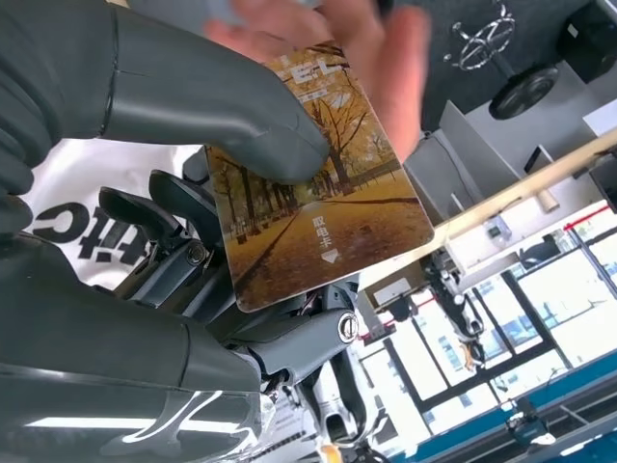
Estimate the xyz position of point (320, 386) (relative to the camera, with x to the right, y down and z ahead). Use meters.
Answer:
(0.048, 0.609, 1.624)

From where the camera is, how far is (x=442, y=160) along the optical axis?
309.9 cm

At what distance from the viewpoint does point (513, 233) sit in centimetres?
283.2

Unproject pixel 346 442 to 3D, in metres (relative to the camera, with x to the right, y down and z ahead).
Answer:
(0.149, 0.823, 1.601)

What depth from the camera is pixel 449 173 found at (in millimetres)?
3061

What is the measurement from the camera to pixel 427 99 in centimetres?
269.1

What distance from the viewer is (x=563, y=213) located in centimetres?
277.0

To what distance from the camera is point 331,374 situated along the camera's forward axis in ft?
5.467

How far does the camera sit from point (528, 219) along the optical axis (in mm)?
2824

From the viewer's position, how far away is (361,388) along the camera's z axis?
1.773 m

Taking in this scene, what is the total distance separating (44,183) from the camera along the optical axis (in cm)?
54.8
